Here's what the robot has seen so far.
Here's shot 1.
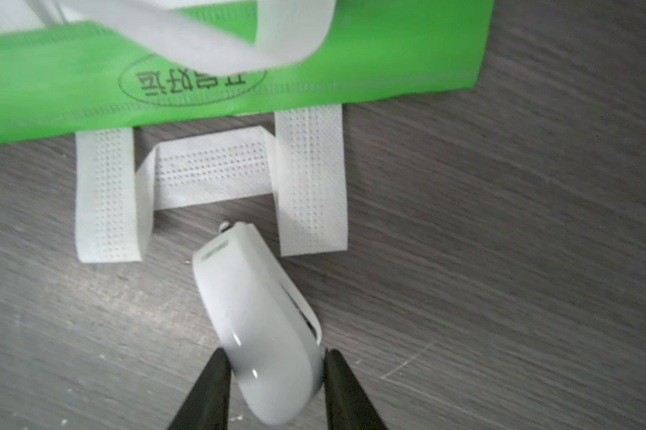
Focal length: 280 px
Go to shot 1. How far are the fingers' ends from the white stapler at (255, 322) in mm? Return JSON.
{"result_mm": 22}
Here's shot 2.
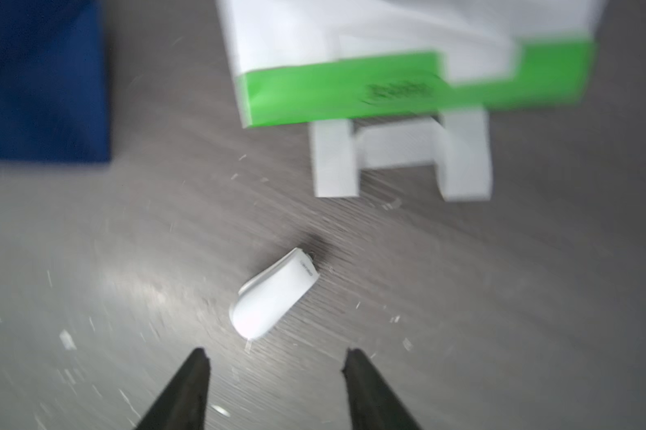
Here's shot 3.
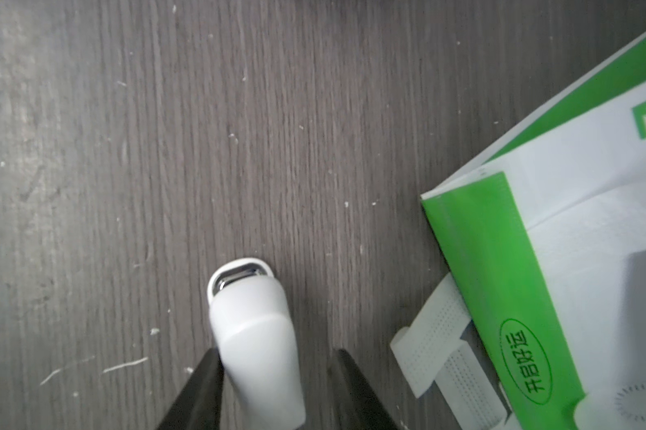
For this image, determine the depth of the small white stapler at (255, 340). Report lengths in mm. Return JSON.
{"result_mm": 79}
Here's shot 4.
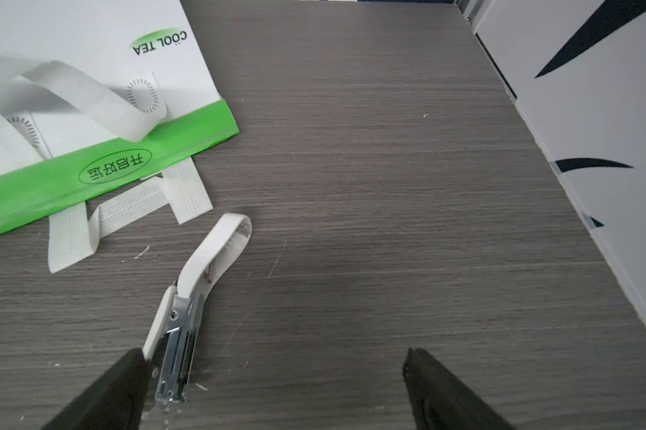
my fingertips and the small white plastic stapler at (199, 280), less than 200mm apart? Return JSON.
{"result": true}
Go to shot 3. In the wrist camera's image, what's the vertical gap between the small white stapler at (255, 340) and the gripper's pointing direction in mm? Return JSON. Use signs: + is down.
{"down_mm": -20}
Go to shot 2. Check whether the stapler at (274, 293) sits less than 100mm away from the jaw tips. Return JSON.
{"result": true}
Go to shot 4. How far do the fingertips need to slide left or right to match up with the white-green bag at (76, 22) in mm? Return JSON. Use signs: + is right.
{"right_mm": -158}
